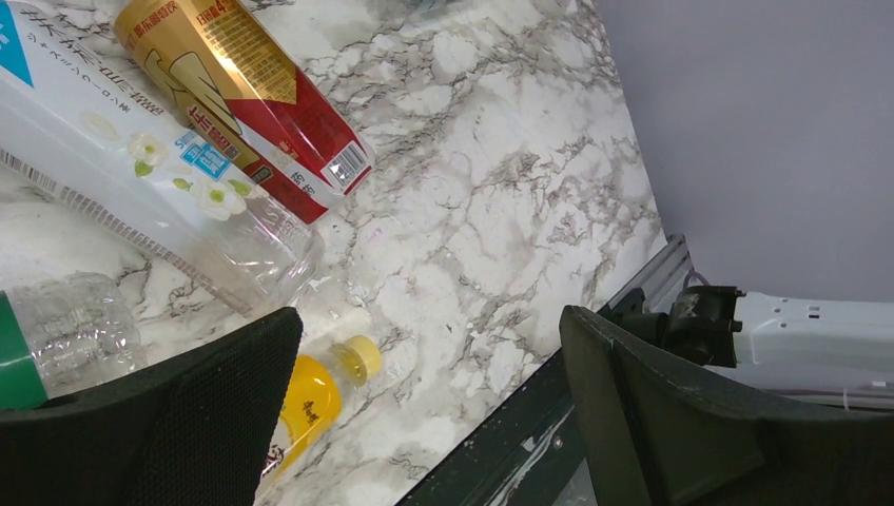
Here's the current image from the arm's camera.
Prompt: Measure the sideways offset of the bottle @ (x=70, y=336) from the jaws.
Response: Approximately 14.4 centimetres left.

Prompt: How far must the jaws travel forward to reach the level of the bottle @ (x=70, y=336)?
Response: Around 1.1 centimetres forward.

